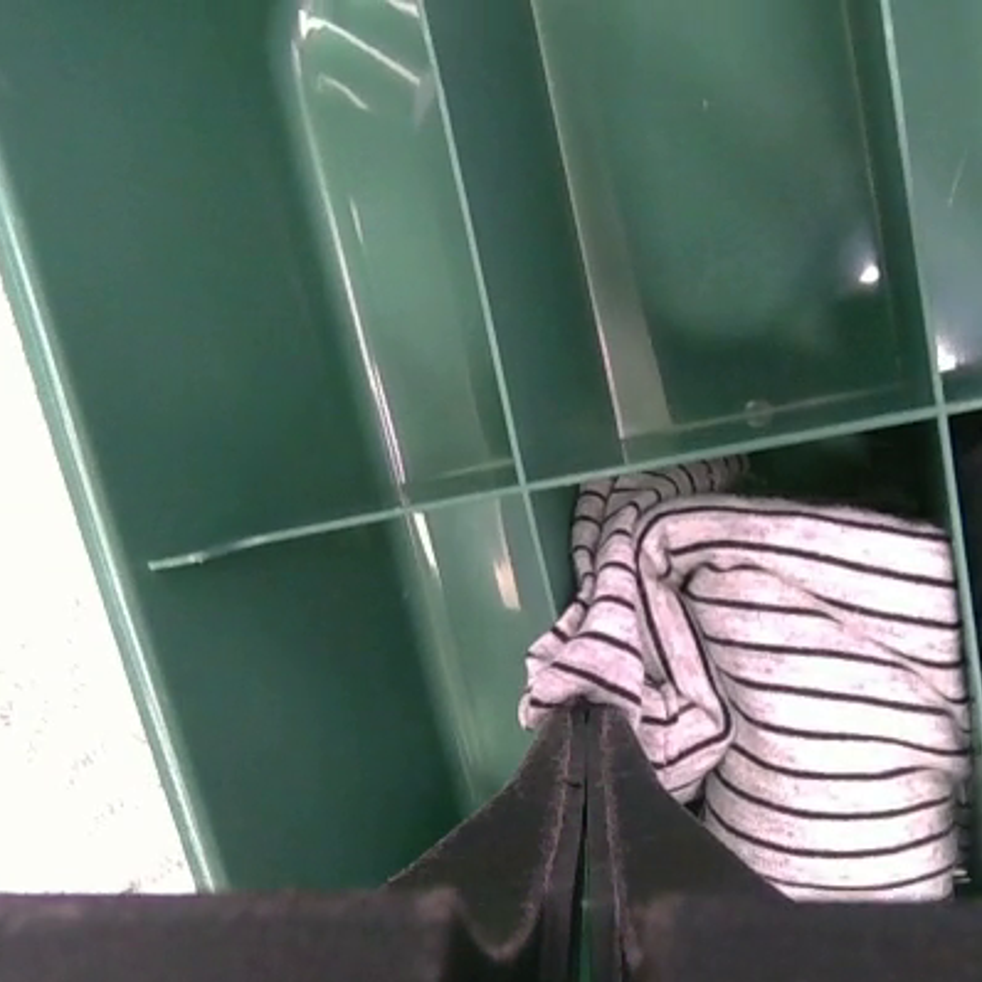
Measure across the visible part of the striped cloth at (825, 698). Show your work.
Physical size ~ 6.5 cm
Opposite edges: (569, 611), (968, 748)
Apparent size = sqrt((968 - 569)**2 + (748 - 611)**2) = 422 px
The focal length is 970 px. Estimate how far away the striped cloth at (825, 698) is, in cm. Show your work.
Distance from the camera = focal length * physical size / apparent size = 970 * 6.5 / 422 = 14.9 cm
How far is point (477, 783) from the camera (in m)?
0.236
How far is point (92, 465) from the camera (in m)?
0.144
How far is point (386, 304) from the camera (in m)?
0.210
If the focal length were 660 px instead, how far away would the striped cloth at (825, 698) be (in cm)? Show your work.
Distance from the camera = focal length * physical size / apparent size = 660 * 6.5 / 422 = 10.2 cm
